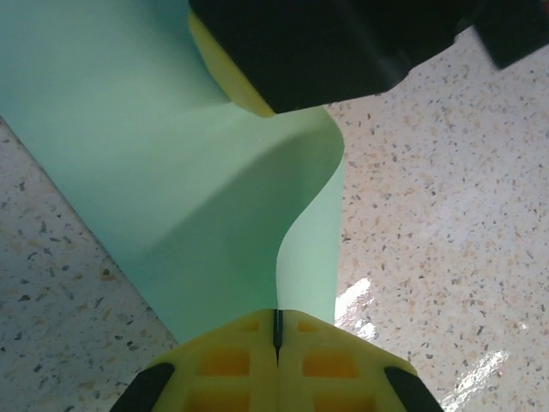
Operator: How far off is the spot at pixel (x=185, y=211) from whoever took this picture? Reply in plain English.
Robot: Approximately 12.2 cm.
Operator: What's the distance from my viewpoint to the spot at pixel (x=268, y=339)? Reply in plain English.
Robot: 7.2 cm.
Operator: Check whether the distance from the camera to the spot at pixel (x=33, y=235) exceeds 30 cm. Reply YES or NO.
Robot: NO
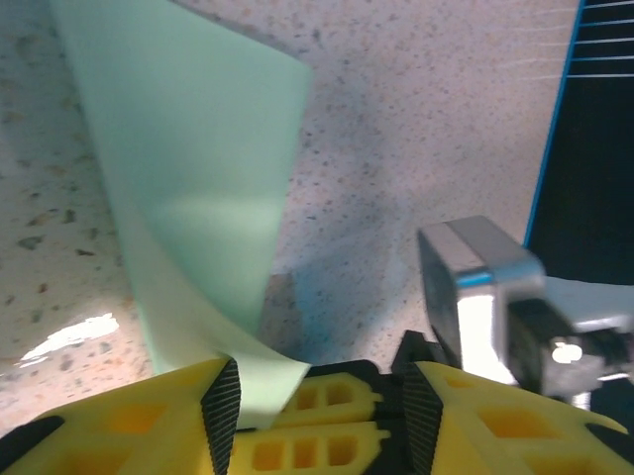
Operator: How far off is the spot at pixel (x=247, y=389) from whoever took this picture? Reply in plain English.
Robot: Approximately 11.4 cm.
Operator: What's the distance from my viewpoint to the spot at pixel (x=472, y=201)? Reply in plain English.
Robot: 29.8 cm.
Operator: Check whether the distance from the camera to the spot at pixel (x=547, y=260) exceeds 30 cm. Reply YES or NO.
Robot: YES
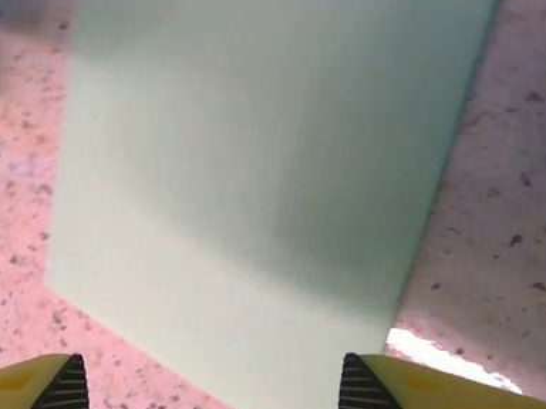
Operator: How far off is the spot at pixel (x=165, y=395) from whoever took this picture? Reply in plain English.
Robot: Approximately 15.0 cm.
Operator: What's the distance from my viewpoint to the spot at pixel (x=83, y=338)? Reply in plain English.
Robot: 16.0 cm.
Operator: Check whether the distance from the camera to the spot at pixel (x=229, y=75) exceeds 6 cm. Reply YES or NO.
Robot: YES
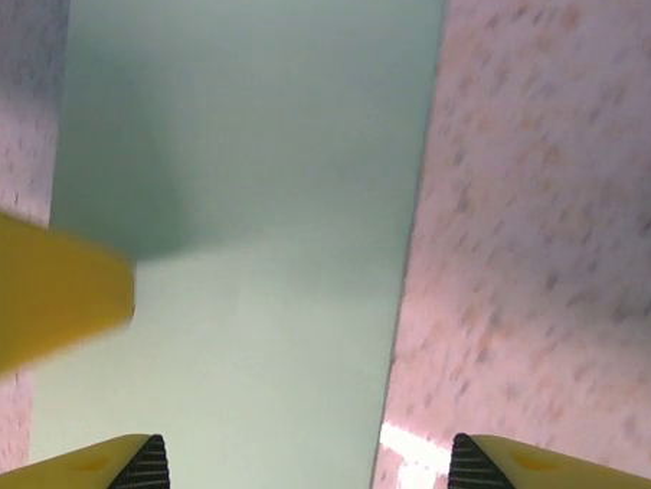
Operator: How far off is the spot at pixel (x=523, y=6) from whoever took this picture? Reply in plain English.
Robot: Approximately 12.8 cm.
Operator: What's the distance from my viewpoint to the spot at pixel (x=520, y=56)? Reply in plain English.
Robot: 12.9 cm.
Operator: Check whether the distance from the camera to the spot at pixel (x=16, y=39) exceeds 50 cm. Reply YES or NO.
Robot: NO
